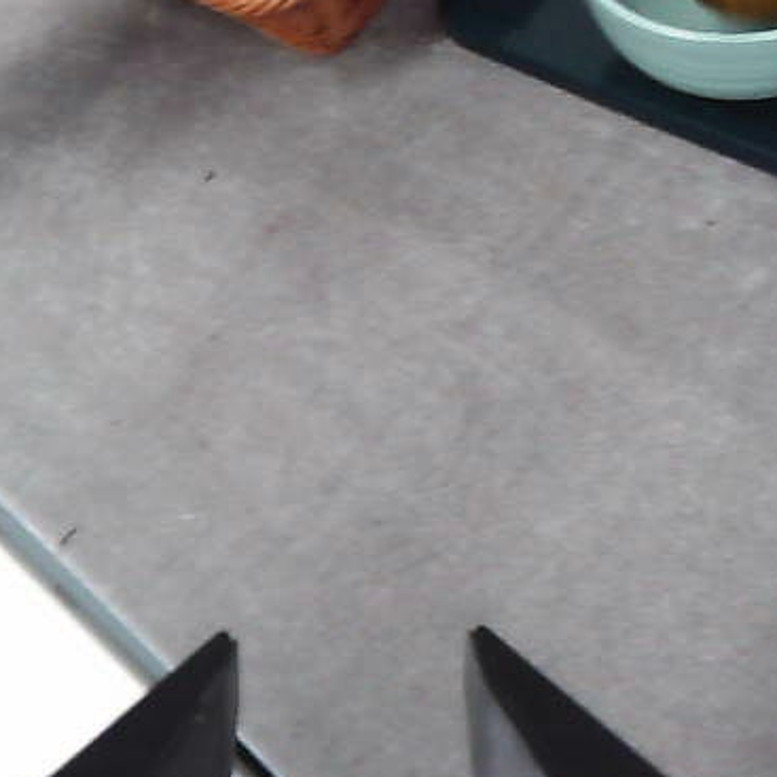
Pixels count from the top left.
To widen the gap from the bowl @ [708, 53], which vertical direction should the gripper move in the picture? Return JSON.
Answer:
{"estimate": "down"}
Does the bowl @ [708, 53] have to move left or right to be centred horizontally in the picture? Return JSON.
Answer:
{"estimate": "left"}
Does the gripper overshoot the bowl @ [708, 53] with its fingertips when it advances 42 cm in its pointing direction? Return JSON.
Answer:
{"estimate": true}
